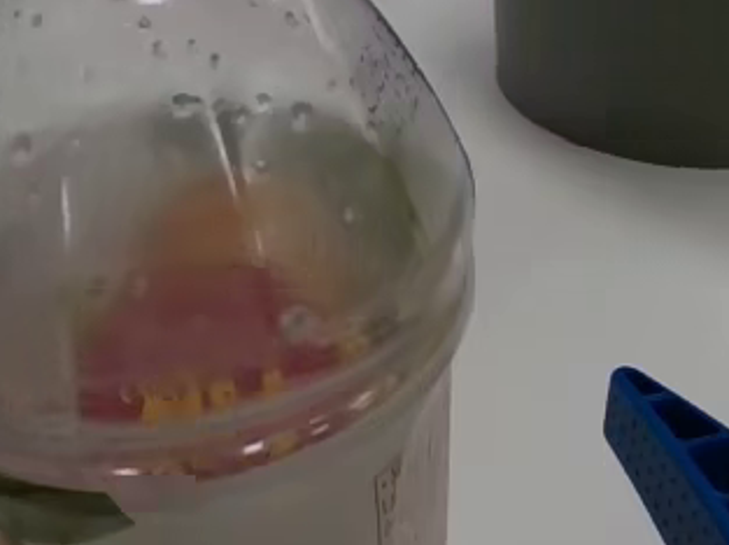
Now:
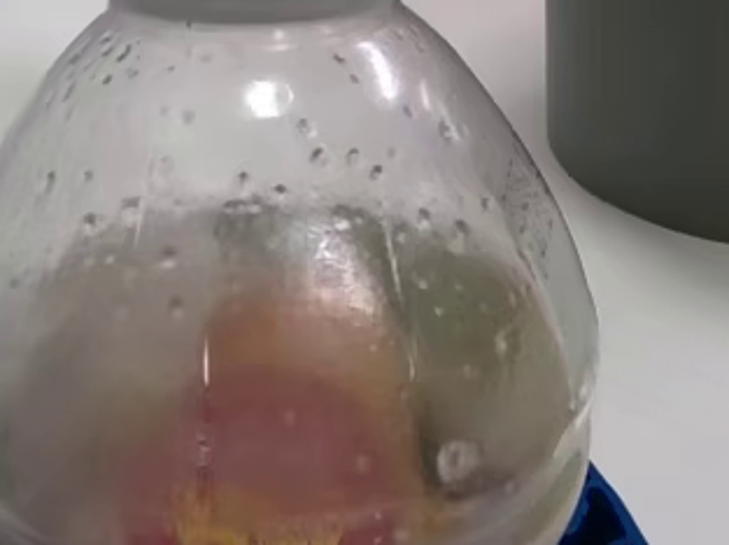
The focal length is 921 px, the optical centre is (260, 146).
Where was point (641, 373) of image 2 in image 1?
[580, 280]
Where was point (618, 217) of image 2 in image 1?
[563, 147]
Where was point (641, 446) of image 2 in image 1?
[578, 341]
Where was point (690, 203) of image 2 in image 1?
[628, 129]
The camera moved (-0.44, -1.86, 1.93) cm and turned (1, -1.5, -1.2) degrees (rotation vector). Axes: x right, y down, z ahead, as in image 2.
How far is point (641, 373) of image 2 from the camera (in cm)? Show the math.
In image 1: (580, 280)
Lens distortion: small
Without the rotation = (580, 280) rotated by (-1, 1.5, 1.2) degrees = (605, 305)
Disparity in y = 305 − 373 = -68 px
Pixels from centre = 305 − 146 = 159 px
Depth = (focal length × move down − pixels from centre × move ahead) / disparity = (921 × (-1.86) − 159 × 1.93) / (-68) = (-1713.06 − 306.87) / (-68) = -2019.93 / (-68) = 29.7 cm
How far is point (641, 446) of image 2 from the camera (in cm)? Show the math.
In image 1: (578, 341)
Lens distortion: small
Without the rotation = (578, 341) rotated by (-1, 1.5, 1.2) degrees = (602, 367)
Disparity in y = 367 − 446 = -79 px
Pixels from centre = 367 − 146 = 221 px
Depth = (focal length × move down − pixels from centre × move ahead) / disparity = (921 × (-1.86) − 221 × 1.93) / (-79) = (-1713.06 − 426.53) / (-79) = -2139.59 / (-79) = 27.1 cm
